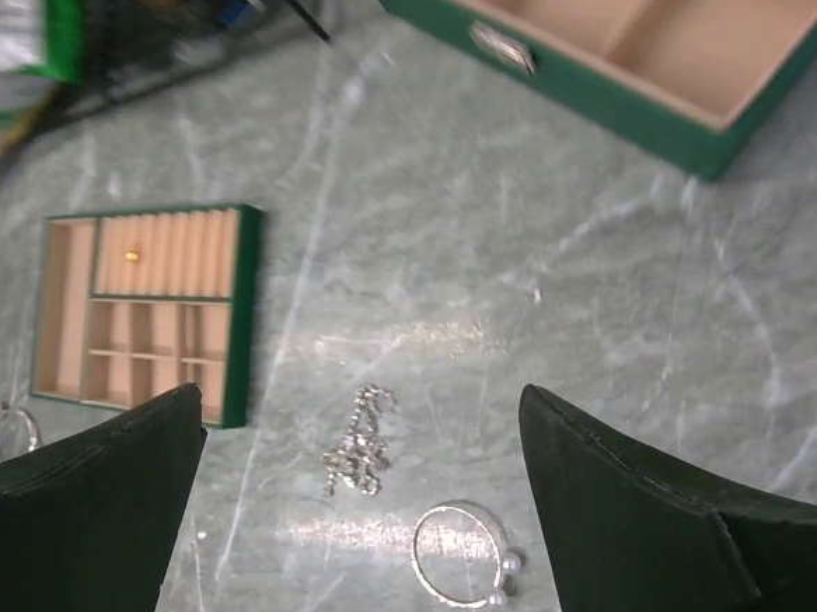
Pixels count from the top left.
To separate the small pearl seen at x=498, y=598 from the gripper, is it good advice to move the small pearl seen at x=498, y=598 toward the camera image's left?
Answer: no
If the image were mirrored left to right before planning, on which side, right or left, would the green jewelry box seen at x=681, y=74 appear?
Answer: left
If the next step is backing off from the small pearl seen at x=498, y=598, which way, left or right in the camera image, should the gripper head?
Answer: left
